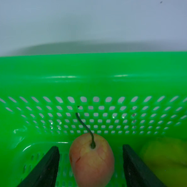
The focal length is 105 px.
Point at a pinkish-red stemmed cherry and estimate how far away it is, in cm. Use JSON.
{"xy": [91, 161], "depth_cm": 8.6}
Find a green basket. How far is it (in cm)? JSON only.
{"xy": [87, 67], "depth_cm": 5.5}
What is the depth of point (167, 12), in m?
0.118
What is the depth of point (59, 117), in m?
0.083
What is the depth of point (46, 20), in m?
0.108
